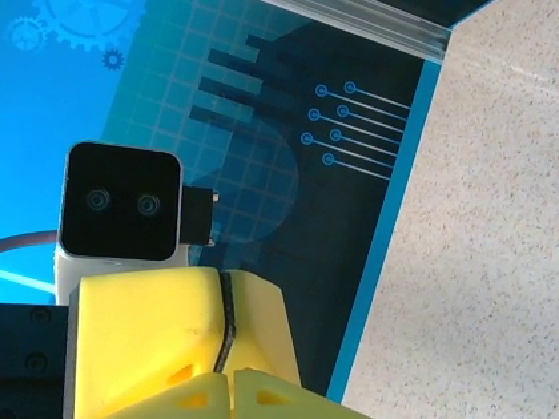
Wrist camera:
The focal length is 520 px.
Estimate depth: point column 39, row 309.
15.8 centimeters
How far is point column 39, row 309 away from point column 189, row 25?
63.8 centimeters
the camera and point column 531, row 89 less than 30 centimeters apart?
no
